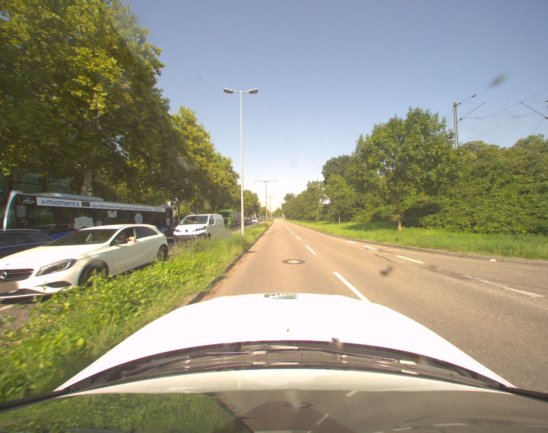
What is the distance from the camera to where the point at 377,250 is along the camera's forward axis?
33.8 ft

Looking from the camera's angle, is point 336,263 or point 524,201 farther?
point 524,201

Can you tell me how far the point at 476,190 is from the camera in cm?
1511

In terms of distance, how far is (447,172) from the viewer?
13151 millimetres

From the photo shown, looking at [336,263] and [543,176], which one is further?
[543,176]

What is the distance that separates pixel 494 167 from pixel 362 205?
51.6 ft

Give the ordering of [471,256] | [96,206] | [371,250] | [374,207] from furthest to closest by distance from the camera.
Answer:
[374,207]
[96,206]
[371,250]
[471,256]

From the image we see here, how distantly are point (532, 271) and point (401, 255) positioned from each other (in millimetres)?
3532

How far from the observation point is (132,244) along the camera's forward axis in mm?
5834

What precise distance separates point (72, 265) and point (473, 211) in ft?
61.9

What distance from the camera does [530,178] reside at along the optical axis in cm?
1343

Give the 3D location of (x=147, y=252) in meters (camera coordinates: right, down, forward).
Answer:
(-4.06, 1.13, 6.41)

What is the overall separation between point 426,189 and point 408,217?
631 cm

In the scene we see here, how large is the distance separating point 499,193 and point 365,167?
8.49 meters

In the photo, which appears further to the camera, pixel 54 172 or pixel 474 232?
pixel 54 172

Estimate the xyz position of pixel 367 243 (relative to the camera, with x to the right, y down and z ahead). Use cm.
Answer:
(545, 172, 1248)

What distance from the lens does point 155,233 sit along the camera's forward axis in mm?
7279

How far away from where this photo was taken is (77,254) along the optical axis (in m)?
4.38

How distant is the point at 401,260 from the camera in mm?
7508

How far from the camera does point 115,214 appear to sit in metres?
12.4

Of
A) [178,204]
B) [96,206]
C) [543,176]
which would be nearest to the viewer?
[96,206]

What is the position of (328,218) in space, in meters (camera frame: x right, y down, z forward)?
(11.49, 0.74, 46.76)

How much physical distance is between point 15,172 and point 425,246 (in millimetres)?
25586
